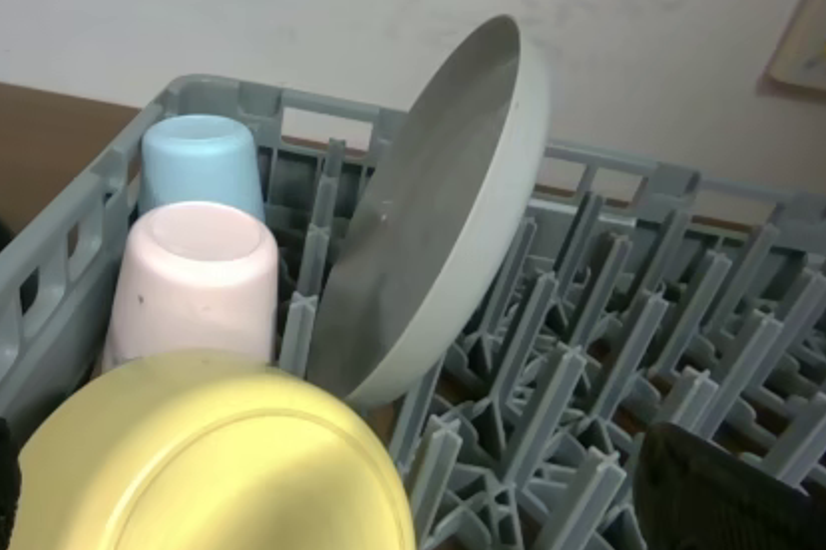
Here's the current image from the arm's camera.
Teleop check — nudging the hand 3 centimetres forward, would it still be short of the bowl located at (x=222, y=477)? Yep.
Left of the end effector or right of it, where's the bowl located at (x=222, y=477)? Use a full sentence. With respect to the fingers, the bowl located at (x=222, y=477) is located on the left.
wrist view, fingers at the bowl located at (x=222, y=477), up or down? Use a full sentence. For the jaws to point directly at the bowl located at (x=222, y=477), the camera frame direction is down.
